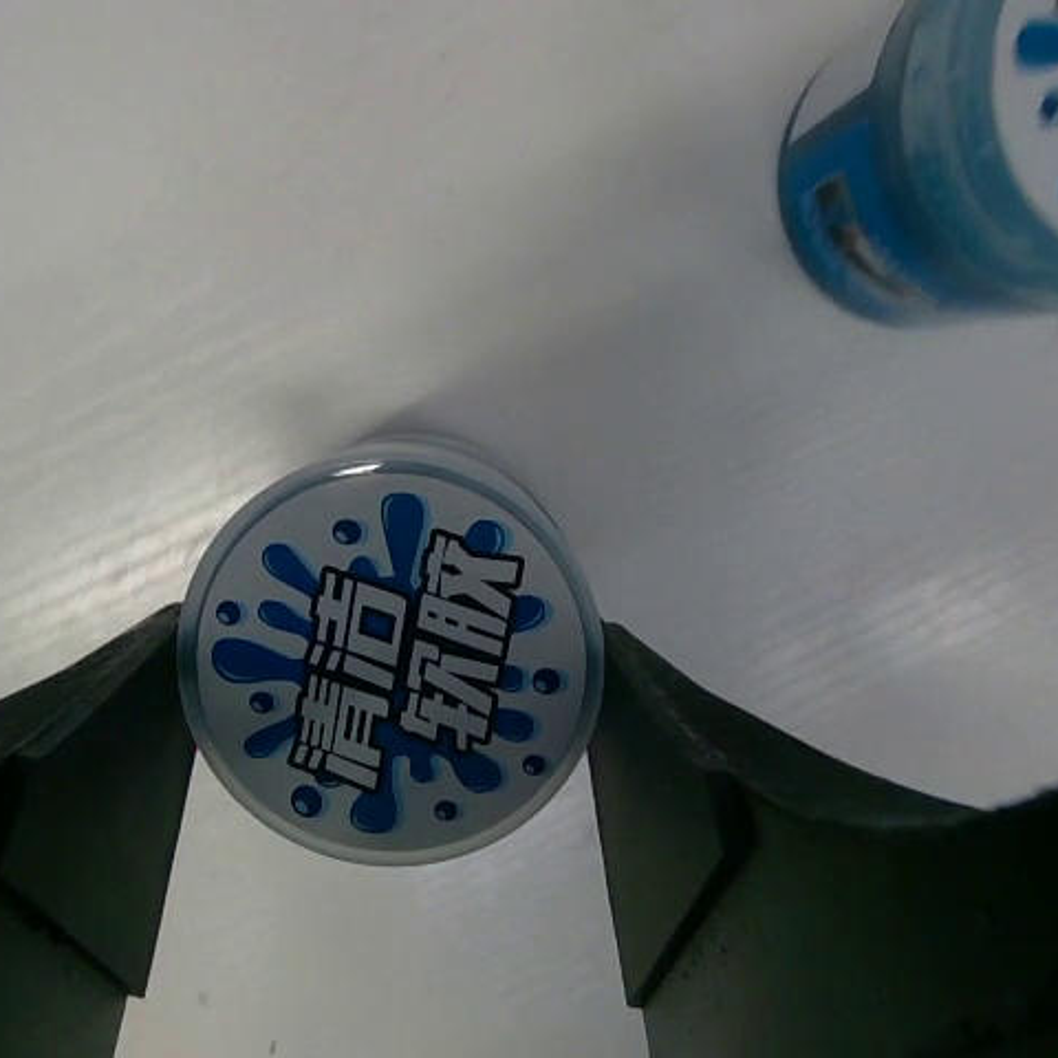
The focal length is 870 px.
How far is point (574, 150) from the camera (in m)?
0.181
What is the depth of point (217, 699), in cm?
12.8
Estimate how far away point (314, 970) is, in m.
0.214
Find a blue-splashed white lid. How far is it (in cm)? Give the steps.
Position in the image: (391, 638)
Edges: (202, 753), (576, 566)
Size in the image = √((576 − 202)² + (753 − 566)²) = 418 px
True size ≈ 6.2 cm
Distance from the camera = focal length × true size / size in the image = 870 × 6.2 / 418 = 12.9 cm
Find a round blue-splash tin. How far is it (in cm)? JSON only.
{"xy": [959, 153], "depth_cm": 12.0}
